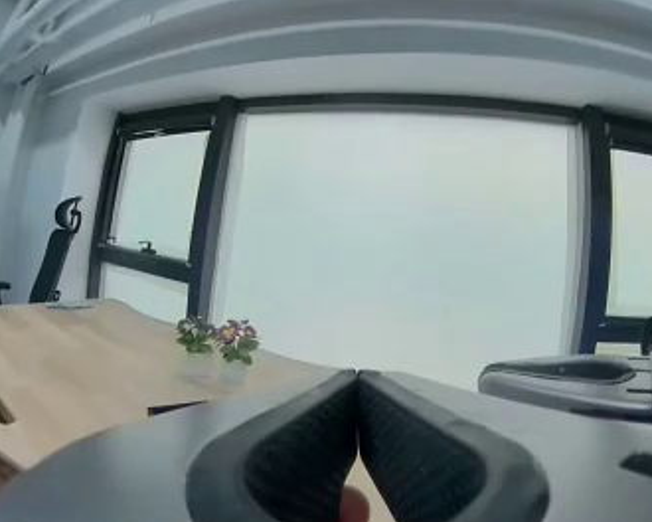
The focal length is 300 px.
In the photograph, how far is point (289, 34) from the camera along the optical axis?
960 millimetres

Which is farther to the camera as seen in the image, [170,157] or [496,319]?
[170,157]

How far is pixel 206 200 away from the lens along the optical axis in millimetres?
1356

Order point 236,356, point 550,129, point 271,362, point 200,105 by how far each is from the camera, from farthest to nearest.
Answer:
point 200,105 → point 550,129 → point 271,362 → point 236,356

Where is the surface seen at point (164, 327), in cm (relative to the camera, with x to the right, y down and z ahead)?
(-58.6, 24.8, 102.8)

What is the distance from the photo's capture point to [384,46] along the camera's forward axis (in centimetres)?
84.4

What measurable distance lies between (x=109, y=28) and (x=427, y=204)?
1.67 meters

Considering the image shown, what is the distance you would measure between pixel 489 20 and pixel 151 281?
195.9 cm

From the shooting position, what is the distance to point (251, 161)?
1.39m

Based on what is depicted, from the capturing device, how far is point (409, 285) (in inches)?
45.72

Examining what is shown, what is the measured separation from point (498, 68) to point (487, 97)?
22.2 centimetres

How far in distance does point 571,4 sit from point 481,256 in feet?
3.23

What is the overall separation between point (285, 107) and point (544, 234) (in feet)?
4.12

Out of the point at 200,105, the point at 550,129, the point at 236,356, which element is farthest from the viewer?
the point at 200,105

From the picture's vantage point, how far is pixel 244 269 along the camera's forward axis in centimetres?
141.2

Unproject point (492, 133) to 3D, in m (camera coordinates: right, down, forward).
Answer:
(0.676, -0.512, 1.032)

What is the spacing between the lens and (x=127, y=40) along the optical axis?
1.16 meters

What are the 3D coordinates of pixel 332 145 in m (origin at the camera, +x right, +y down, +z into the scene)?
(0.026, -0.510, 1.253)

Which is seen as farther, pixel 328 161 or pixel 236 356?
pixel 328 161

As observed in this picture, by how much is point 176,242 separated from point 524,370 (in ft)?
5.41

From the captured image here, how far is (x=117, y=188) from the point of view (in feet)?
5.48

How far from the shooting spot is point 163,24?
1.05 metres

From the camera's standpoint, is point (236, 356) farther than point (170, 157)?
No
